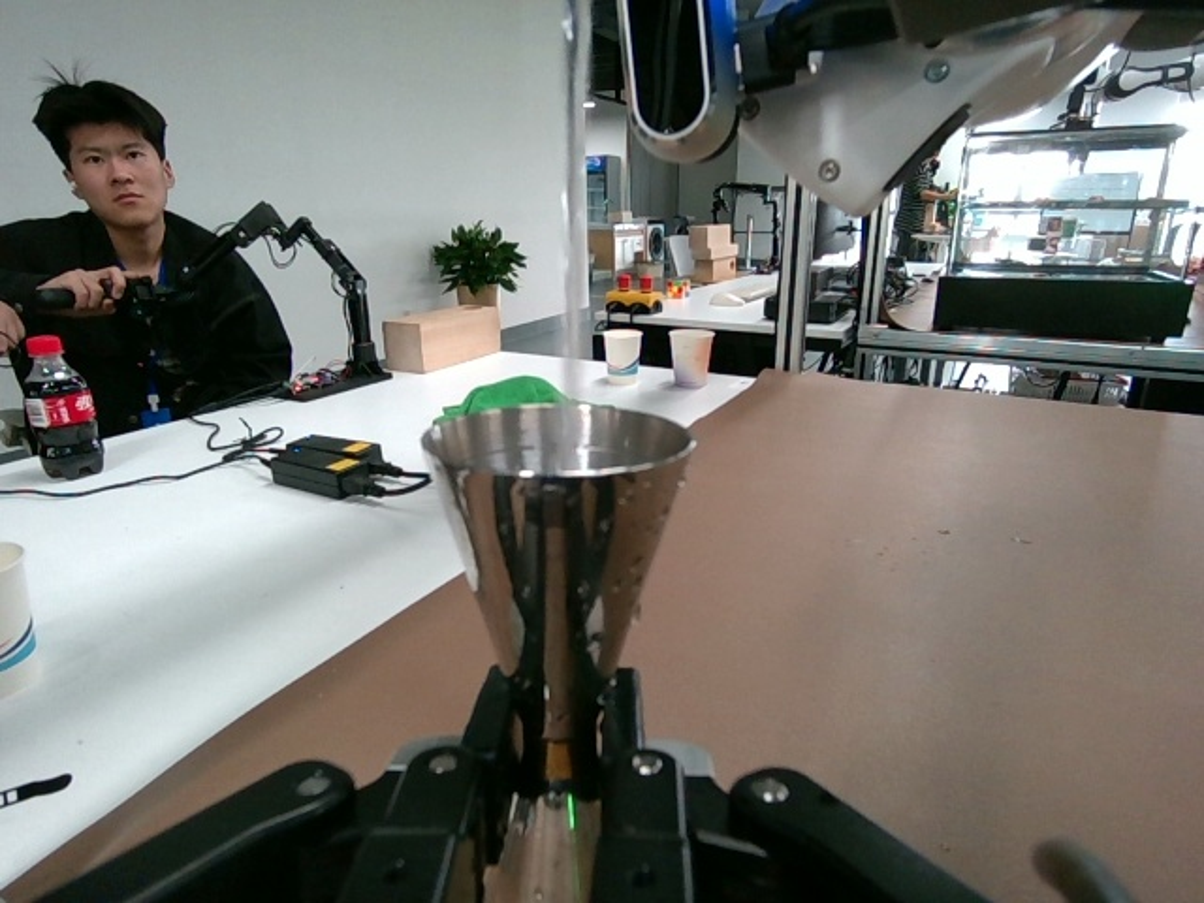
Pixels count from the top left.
Input: Tell me the actual length of the bottle near 61,412. Measure in cm. Round it.
Output: I'd guess 16 cm.
Input: How far does the camera sit from the bottle near 61,412 in cm? Round it.
Output: About 80 cm from the camera.
Input: How far is the metal jigger near 557,493 to the bottle near 61,412 in cm? Round it.
Output: Best guess: 92 cm.
Input: How far is the metal jigger near 557,493 from where the picture was taken in cm? Round it.
Output: It's about 11 cm away.
